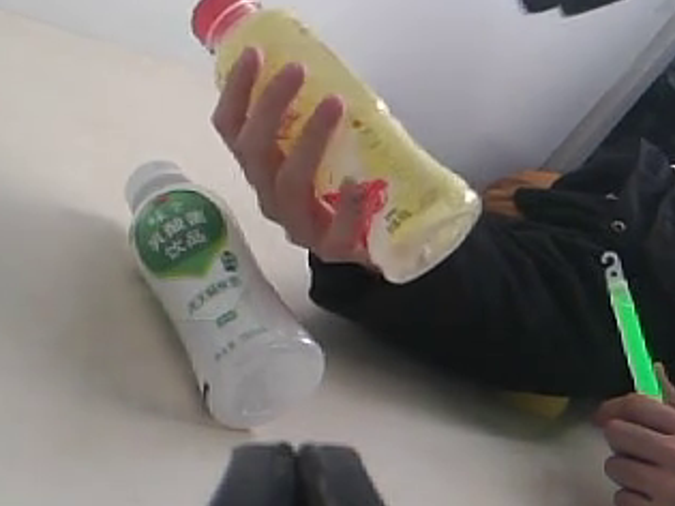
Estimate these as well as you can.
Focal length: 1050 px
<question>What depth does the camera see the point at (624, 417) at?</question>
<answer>Approx. 71.5 centimetres.</answer>
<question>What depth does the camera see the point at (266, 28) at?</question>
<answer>Approx. 53.9 centimetres.</answer>
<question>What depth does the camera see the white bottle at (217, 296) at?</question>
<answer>Approx. 54.9 centimetres.</answer>
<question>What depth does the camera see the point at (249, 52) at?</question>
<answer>Approx. 53.0 centimetres.</answer>
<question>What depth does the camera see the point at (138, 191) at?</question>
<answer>Approx. 62.7 centimetres.</answer>
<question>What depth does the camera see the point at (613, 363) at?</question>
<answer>Approx. 84.7 centimetres.</answer>
